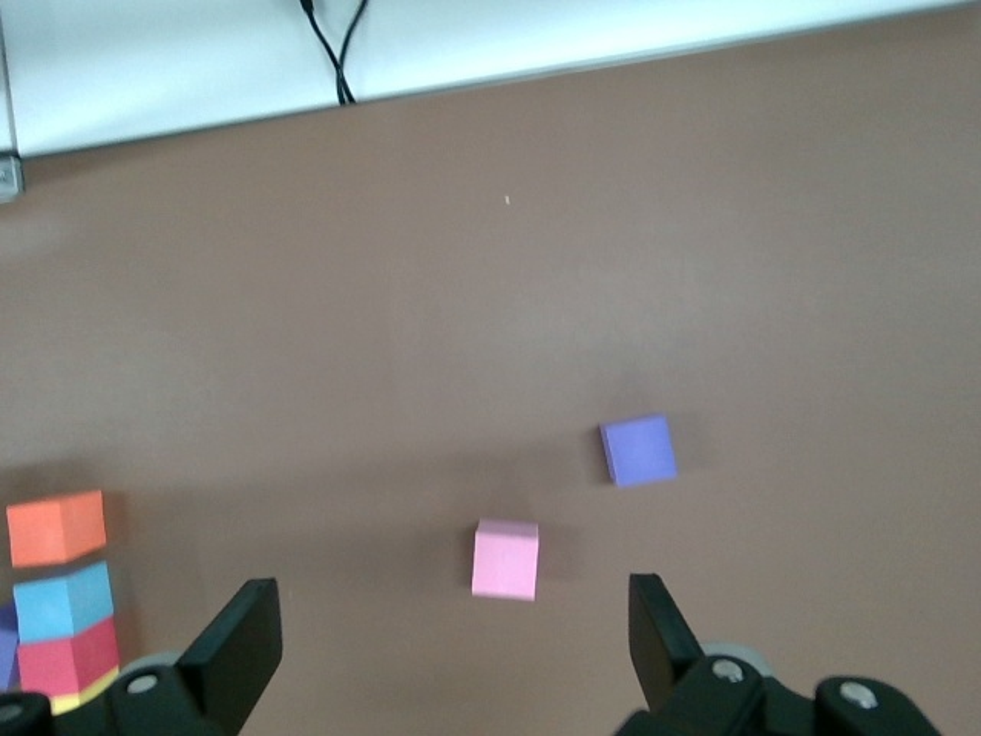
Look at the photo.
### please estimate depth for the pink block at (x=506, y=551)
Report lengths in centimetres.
59.1 cm

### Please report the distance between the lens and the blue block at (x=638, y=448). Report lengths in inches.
22.8 in

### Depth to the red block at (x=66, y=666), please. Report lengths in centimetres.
60.5 cm

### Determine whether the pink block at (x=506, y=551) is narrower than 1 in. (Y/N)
N

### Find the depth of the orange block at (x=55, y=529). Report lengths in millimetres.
608 mm

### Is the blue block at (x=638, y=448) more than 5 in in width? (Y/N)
N

